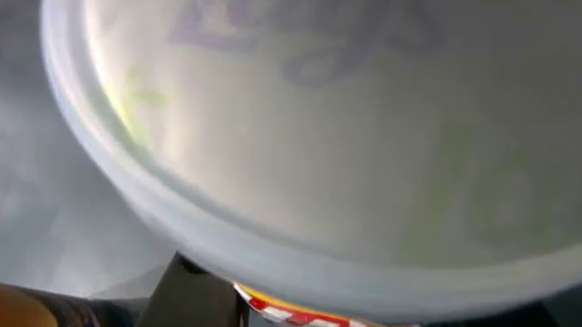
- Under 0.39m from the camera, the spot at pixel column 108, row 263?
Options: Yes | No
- Yes
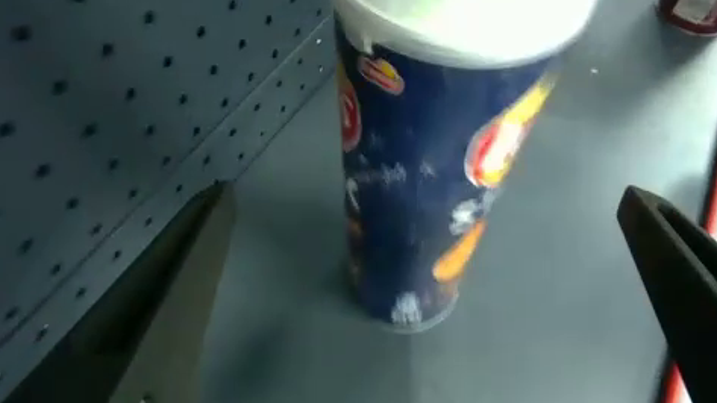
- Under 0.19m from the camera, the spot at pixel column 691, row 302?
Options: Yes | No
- Yes
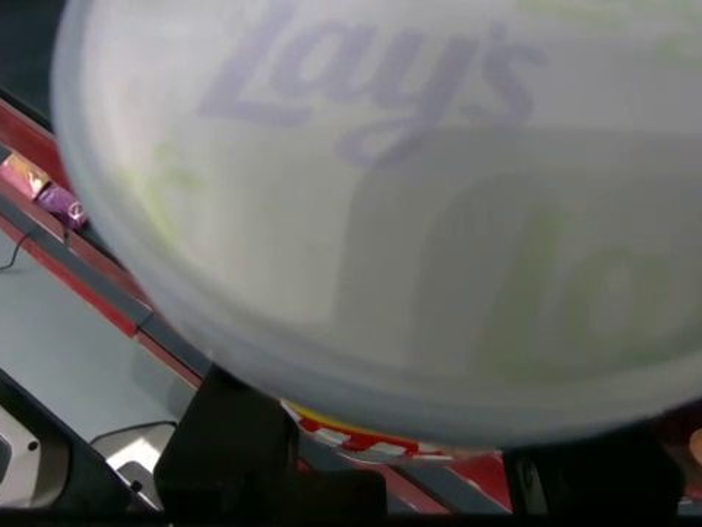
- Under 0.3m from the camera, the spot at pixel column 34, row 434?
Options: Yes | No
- No
